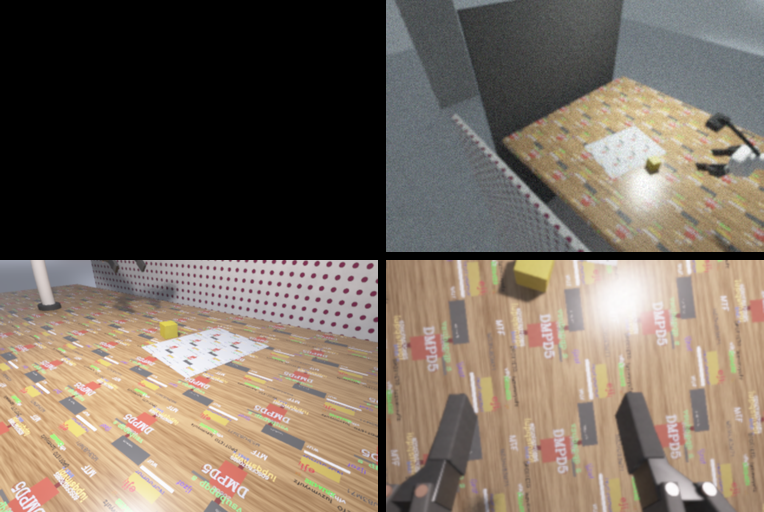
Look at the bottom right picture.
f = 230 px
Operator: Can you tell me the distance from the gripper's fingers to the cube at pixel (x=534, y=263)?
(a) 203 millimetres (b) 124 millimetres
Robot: (a) 203 millimetres
